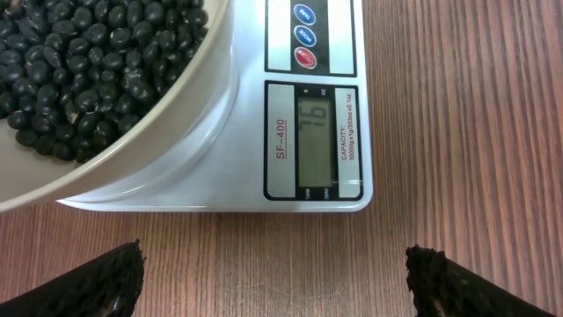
> Could you tell me the side and height adjustment to line the gripper up with the white bowl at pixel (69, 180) (mm)? No need to be exact. Write numbers in words.
fifty-three millimetres to the left; thirty-six millimetres up
> how far to the scale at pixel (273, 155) from the fingertips
Measure in mm. No need to be exact. Write numbers in words.
seventy-two millimetres
> What distance separates the white bowl from the camera (mm)? No need to be exact. Write numbers in words.
seventy-two millimetres
